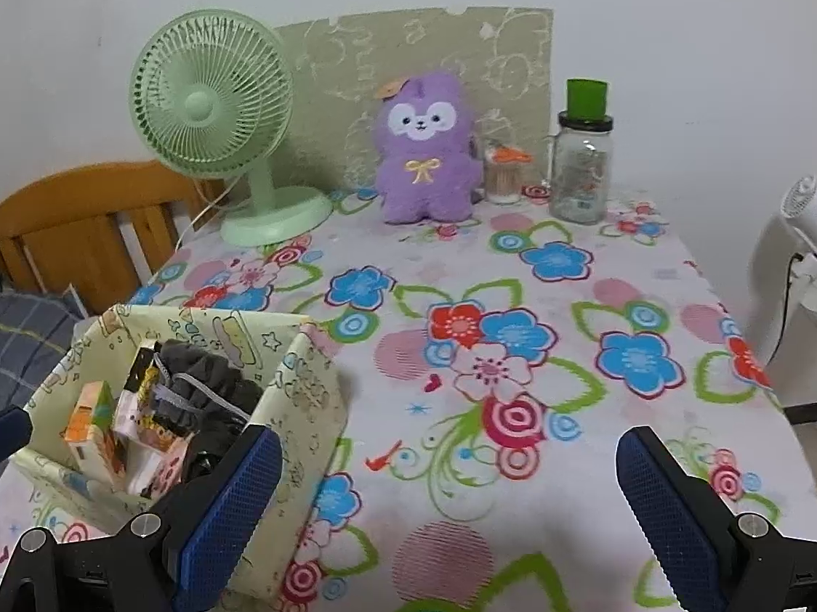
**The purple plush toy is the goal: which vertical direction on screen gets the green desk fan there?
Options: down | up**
down

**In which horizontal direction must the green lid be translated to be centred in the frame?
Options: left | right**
left

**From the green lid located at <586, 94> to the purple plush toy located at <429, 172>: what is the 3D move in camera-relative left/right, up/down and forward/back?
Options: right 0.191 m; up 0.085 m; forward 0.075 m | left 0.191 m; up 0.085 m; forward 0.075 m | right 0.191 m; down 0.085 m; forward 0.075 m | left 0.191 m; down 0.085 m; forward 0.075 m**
left 0.191 m; down 0.085 m; forward 0.075 m

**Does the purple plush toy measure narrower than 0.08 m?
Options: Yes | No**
No

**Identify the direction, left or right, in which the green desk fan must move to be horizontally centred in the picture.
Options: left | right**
right

